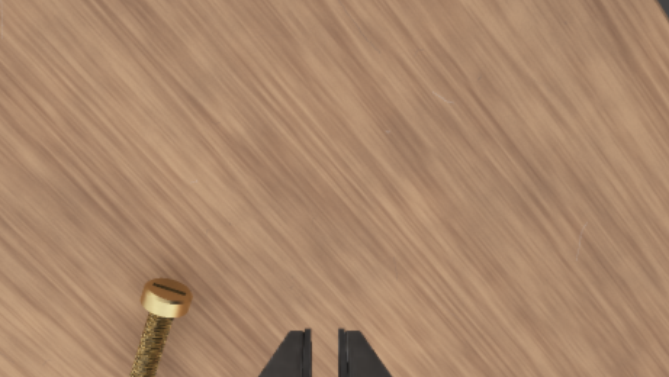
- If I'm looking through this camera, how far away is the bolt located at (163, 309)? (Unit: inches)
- 10.3 in
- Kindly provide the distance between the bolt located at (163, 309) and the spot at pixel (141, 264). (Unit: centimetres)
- 3.0 cm
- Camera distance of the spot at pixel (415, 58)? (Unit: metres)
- 0.258 m
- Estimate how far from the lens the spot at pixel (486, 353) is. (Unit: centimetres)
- 29.7 cm
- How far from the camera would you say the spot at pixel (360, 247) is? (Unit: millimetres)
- 281 mm
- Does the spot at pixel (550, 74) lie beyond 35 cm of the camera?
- no
